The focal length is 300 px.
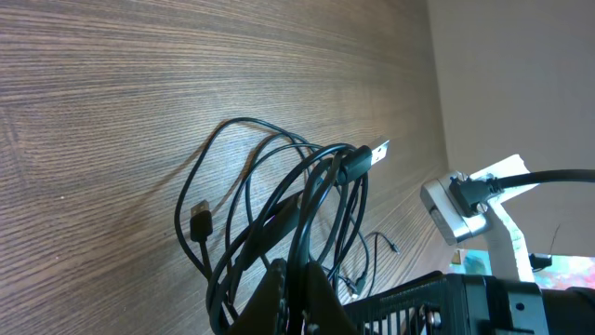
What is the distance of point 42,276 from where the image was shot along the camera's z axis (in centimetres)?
15.9

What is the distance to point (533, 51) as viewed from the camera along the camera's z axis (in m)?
0.704

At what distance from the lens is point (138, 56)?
20.6 centimetres

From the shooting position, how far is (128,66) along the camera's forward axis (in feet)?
0.659

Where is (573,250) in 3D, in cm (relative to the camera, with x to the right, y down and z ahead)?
(68.6, 20.5, 74.4)

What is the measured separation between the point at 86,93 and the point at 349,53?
355 mm

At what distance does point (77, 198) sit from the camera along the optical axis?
6.85 inches

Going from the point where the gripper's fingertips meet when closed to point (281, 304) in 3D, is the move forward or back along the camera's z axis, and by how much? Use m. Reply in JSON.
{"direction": "back", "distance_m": 0.028}

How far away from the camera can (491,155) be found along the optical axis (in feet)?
2.623

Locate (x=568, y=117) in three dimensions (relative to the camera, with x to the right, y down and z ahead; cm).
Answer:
(62.5, -11.7, 69.0)

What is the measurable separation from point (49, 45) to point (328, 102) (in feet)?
0.943

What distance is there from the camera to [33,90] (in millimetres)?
162

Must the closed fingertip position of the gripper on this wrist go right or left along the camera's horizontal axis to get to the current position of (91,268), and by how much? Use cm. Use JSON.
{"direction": "left", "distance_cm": 12.2}

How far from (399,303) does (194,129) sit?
18.6 cm

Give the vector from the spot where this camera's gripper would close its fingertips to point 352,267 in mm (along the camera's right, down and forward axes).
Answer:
(76, 102, 317)

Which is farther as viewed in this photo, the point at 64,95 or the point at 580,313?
the point at 64,95

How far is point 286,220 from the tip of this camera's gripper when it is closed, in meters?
0.034

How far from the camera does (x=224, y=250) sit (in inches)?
9.90

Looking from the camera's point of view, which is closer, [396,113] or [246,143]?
[246,143]

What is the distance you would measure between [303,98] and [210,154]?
0.486ft

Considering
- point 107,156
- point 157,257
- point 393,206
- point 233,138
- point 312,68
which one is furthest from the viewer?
point 393,206

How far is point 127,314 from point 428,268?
2.092 feet

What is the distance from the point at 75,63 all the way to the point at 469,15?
2.902ft

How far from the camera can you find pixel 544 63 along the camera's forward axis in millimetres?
696

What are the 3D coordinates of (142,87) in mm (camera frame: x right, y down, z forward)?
(-107, -56, 207)

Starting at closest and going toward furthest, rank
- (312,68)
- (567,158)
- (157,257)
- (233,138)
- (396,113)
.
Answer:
(157,257), (233,138), (312,68), (396,113), (567,158)

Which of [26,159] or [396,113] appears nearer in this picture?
[26,159]
